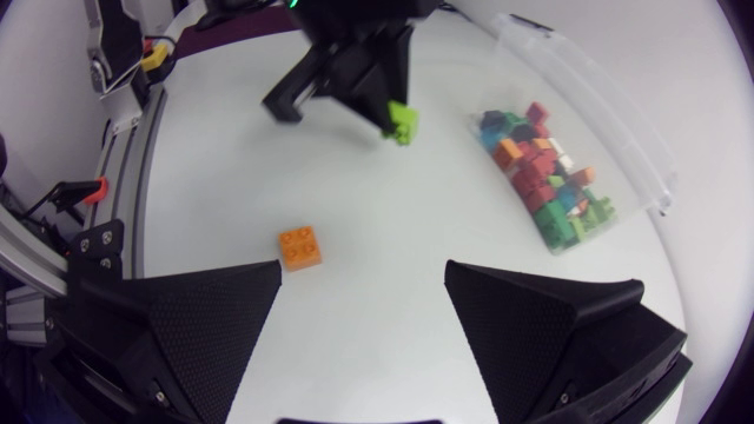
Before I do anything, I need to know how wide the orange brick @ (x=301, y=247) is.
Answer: 3.5 cm
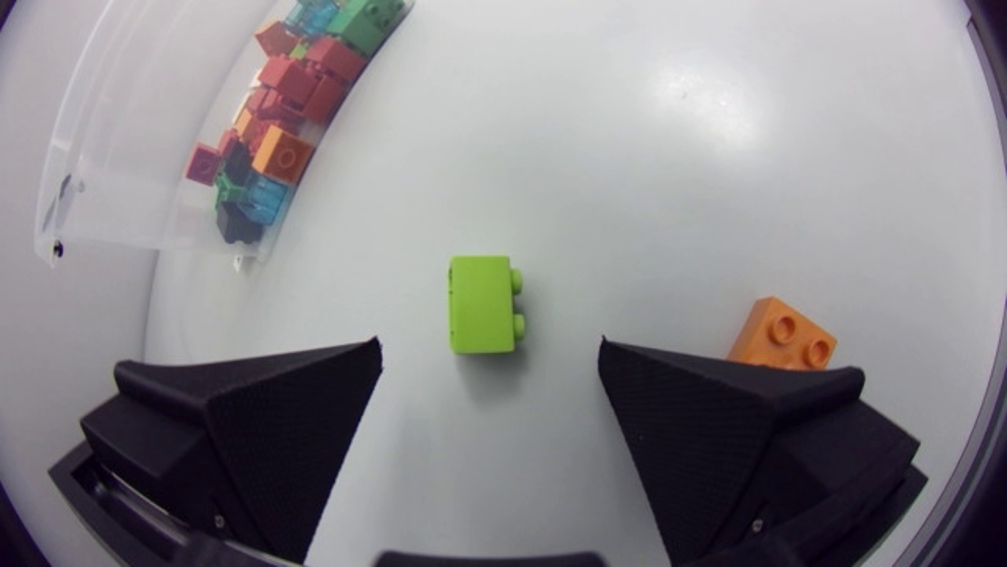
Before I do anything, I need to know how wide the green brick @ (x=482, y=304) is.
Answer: 2.1 cm
